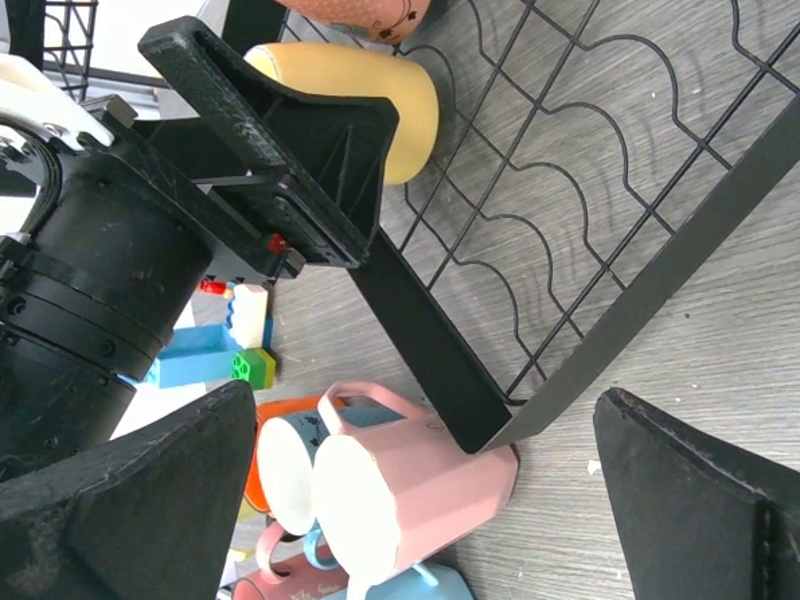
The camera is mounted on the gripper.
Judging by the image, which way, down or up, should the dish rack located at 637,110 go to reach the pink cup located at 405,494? down
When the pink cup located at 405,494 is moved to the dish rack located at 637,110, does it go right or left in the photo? right
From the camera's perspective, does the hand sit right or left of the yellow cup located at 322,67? right
